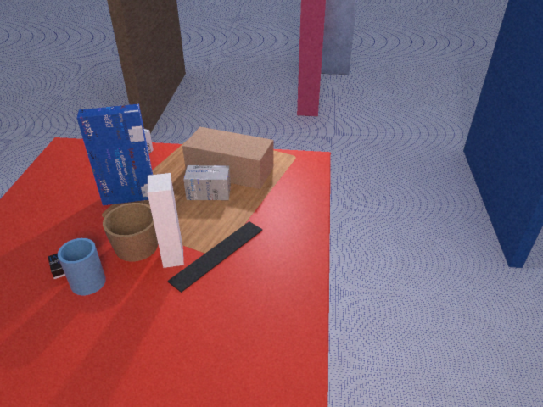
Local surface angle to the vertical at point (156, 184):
90 deg
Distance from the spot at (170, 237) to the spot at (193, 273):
2.7 inches
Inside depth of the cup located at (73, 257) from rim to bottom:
2.6 inches
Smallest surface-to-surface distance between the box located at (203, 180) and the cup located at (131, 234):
3.8 inches
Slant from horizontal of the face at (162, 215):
90 deg
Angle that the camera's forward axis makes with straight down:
51 deg
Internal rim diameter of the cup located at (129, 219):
2.9 inches
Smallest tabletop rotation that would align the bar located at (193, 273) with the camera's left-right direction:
49 deg
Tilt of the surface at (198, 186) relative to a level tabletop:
90 deg
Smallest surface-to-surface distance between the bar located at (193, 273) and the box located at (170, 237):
0.3 inches
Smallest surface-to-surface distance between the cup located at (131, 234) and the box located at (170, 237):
0.2 inches
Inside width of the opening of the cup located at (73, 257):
1.7 inches
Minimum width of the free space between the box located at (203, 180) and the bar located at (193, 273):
2.9 inches
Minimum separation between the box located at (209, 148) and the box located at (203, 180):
0.3 inches
